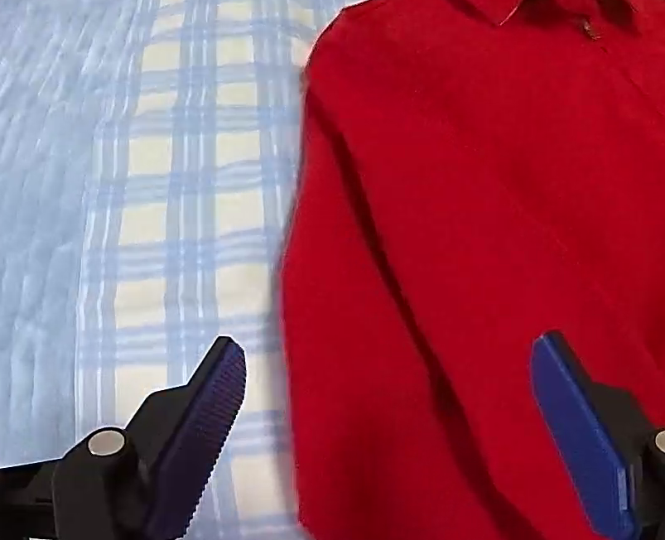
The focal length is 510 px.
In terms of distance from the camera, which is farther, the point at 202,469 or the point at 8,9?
the point at 8,9

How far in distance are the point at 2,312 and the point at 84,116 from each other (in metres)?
0.146

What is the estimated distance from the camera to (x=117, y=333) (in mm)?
239

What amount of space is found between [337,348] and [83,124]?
230 millimetres

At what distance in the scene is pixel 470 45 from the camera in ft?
1.061

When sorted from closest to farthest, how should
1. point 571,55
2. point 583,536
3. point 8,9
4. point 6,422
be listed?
point 583,536 < point 6,422 < point 571,55 < point 8,9

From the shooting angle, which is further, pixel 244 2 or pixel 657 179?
pixel 244 2

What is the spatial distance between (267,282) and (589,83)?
25.0 cm

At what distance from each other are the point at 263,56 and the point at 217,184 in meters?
0.113

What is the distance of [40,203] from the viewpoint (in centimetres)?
27.5

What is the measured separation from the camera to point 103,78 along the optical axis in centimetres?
33.1

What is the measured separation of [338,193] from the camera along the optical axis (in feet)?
0.868

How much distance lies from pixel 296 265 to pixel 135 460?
0.169m

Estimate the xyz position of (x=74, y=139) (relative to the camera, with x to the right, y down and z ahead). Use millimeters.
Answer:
(-172, -81, 301)

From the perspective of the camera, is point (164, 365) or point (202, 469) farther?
point (164, 365)

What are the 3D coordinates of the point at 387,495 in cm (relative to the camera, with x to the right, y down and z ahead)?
(2.0, 9.2, 19.4)

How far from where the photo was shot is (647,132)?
27.6cm

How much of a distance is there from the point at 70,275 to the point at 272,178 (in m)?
0.126

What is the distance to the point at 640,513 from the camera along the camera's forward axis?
0.061m

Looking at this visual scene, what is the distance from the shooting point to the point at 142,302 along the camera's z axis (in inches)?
9.74

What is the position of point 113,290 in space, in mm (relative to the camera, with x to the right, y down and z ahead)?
(-114, 13, 250)

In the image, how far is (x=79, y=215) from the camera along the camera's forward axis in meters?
0.271

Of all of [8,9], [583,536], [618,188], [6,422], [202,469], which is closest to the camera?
[202,469]
